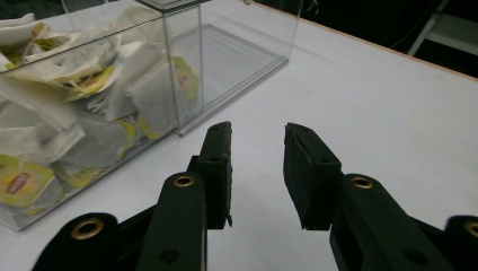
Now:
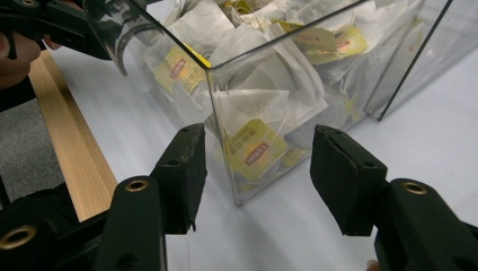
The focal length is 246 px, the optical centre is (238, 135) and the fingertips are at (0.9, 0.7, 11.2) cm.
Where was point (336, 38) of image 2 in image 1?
[84, 80]
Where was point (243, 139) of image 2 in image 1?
out of view
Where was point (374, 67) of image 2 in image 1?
[134, 97]
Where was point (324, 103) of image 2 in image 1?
[80, 132]
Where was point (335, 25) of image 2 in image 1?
[70, 70]
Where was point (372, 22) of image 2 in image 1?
[125, 60]
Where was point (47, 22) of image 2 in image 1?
out of view
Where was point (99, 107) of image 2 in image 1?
out of view
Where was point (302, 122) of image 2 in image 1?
[66, 150]
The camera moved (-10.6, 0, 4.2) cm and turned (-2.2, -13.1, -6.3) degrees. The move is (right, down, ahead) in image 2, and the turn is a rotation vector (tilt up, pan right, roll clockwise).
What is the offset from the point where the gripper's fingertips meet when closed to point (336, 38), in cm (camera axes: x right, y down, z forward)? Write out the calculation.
Same point in image 1: (84, 80)
Lens distortion: small
With the camera's turn undone = (84, 80) rotated by (2.2, 13.1, 6.3) degrees = (159, 64)
Parallax in x = 159 - 336 = -177 px
Pixels from centre = 159 - 238 = -79 px
Depth = (focal length × move right - pixels from centre × move ahead) / parallax = (246 × (-10.6) - (-79) × 4.2) / (-177) = (-2607.6 - (-331.8)) / (-177) = -2275.8 / (-177) = 12.9 cm
Right of the camera = (x - centre x) × depth / focal length = (336 - 238) × 12.9 / 246 = 5.1 cm
Down from the camera = (y - centre y) × depth / focal length = (38 - 135) × 12.9 / 246 = -5.1 cm
From the fingertips = (right, down, depth) - fingertips = (5.1, -5.1, 12.9) - (0.9, 0.7, 11.2) = (4.2, -5.8, 1.7) cm
Is that point where the fingertips would close? no
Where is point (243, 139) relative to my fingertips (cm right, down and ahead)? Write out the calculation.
Same point in image 1: out of view, so can't triangulate
Estimated depth ≈ 12.1 cm
Right of the camera = (x - centre x) × depth / focal length = (243 - 238) × 12.1 / 246 = 0.2 cm
Down from the camera = (y - centre y) × depth / focal length = (139 - 135) × 12.1 / 246 = 0.2 cm
From the fingertips = (right, down, depth) - fingertips = (0.2, 0.2, 12.1) - (0.9, 0.7, 11.2) = (-0.7, -0.5, 0.9) cm
Is that point where the fingertips would close? maybe
